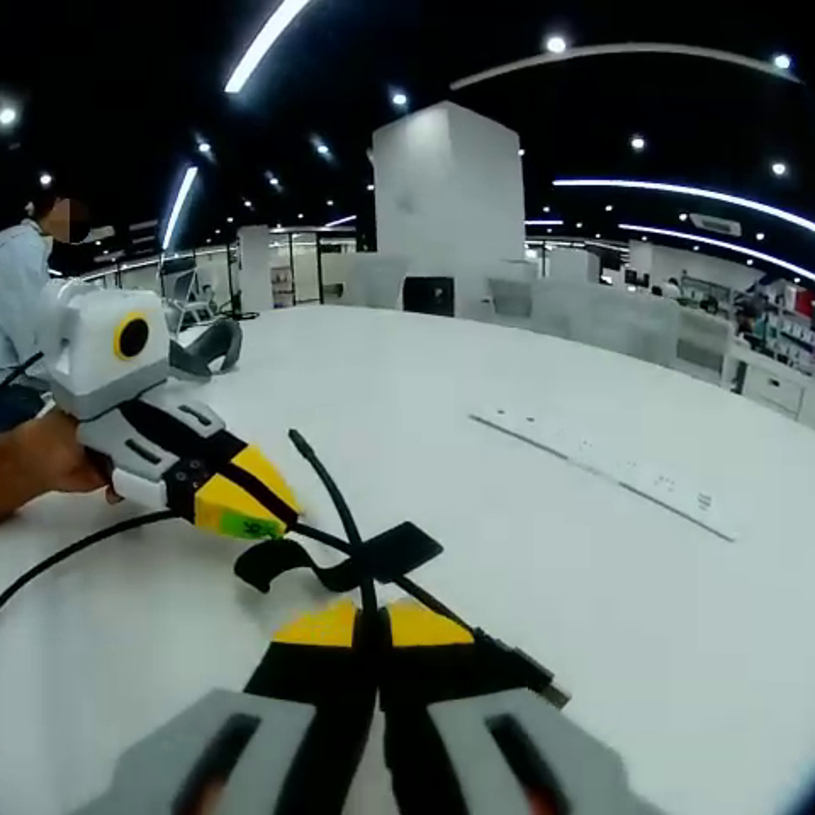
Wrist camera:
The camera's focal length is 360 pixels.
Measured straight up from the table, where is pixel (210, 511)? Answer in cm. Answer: 4.6
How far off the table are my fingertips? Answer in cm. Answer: 4.7
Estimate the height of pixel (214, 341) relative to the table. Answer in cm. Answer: 5.9
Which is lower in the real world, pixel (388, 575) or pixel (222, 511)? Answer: pixel (388, 575)
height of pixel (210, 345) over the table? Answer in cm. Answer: 5.3
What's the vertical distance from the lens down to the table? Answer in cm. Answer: 15.3
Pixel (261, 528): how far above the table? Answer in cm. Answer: 3.2
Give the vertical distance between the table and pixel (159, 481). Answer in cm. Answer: 6.4
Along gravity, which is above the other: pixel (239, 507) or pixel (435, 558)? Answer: pixel (239, 507)
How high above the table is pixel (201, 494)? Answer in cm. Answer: 5.5
